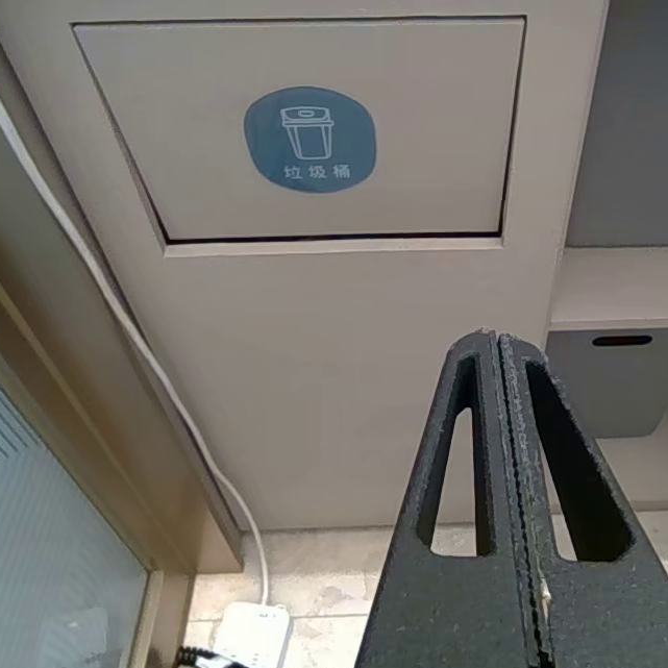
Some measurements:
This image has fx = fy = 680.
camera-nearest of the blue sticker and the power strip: The blue sticker
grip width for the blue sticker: 9.8 cm
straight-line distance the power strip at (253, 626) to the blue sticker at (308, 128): 68.3 cm
